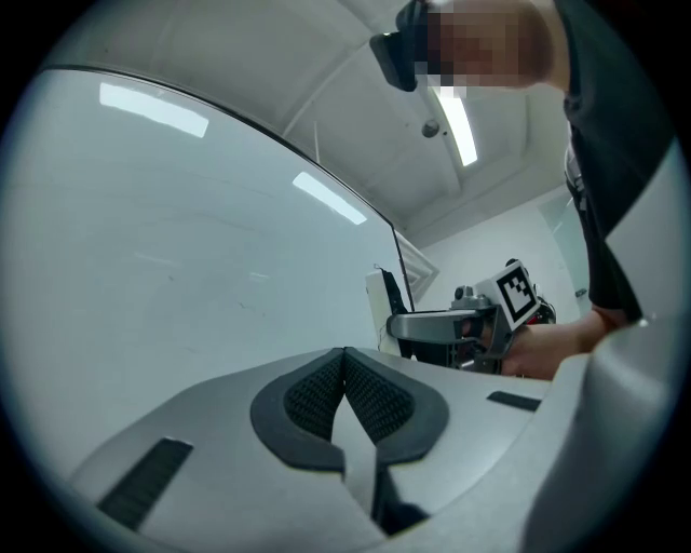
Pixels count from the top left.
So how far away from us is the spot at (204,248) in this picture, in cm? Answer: 14.4 centimeters
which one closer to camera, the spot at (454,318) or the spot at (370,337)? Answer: the spot at (454,318)
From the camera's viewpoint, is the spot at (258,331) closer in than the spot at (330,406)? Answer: no
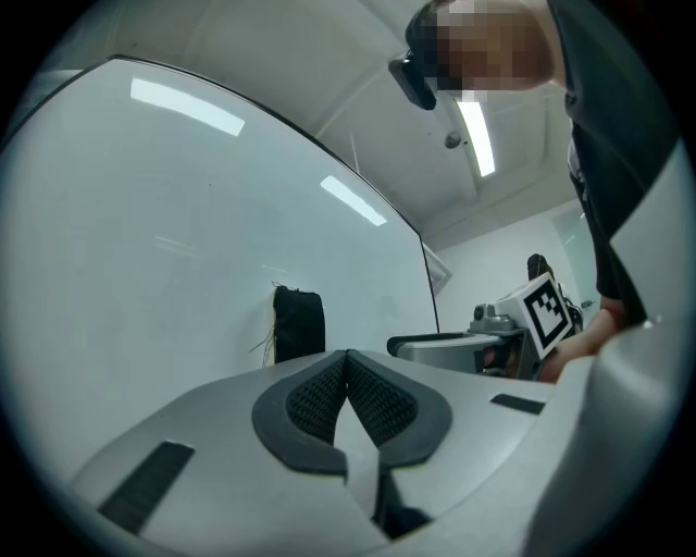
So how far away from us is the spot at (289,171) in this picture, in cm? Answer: 25.7 centimeters
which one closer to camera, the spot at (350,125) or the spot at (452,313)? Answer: the spot at (350,125)
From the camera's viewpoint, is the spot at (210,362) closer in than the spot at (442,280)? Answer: yes
